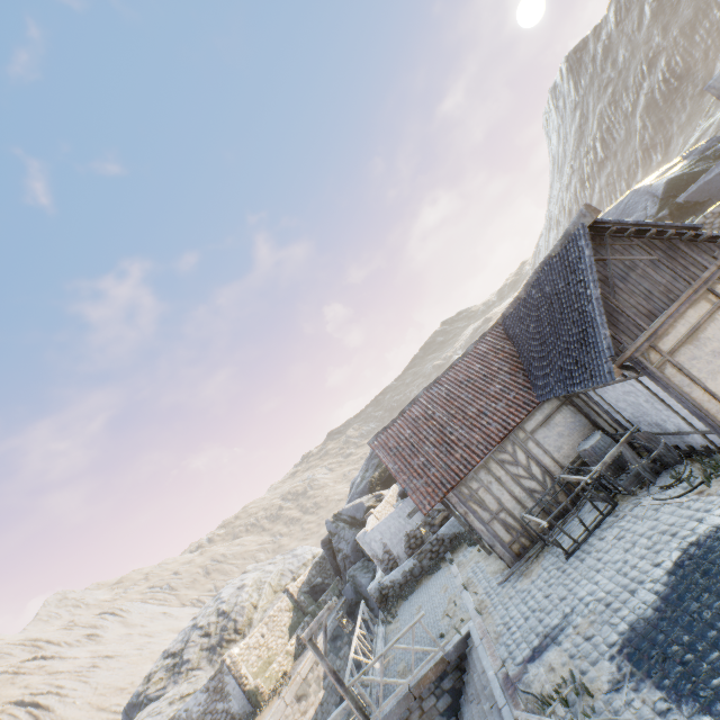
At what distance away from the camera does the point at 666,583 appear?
21.9 ft

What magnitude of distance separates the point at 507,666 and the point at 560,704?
2023 millimetres

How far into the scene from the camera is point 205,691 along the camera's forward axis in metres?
20.0

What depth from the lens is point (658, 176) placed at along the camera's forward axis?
2283 centimetres

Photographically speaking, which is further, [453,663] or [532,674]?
[453,663]

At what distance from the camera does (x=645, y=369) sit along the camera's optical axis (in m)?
8.27

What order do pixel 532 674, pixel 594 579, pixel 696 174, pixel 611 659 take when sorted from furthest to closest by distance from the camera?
pixel 696 174 → pixel 594 579 → pixel 532 674 → pixel 611 659

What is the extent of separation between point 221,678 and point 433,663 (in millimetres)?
16744

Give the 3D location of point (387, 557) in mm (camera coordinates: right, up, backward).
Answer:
(1360, -9743, -17766)

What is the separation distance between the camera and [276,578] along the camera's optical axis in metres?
33.3

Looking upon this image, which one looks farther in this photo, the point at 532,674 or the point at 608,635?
the point at 532,674

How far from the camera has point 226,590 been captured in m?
34.2

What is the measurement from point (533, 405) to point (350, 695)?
33.9 ft

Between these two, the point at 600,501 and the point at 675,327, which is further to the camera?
the point at 600,501

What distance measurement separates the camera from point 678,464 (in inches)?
358

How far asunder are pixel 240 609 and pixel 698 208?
41.1 m

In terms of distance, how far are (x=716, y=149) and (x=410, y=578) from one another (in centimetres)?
2963

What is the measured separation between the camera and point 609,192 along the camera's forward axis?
261ft

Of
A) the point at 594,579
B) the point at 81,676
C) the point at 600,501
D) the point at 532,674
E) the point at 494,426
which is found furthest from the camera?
the point at 81,676

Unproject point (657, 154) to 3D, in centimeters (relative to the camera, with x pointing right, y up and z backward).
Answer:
(5559, 3835, -6725)

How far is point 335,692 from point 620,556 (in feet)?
64.2

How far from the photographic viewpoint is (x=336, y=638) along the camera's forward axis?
2219 cm

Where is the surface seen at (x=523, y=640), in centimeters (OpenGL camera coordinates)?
(378, -648, -831)
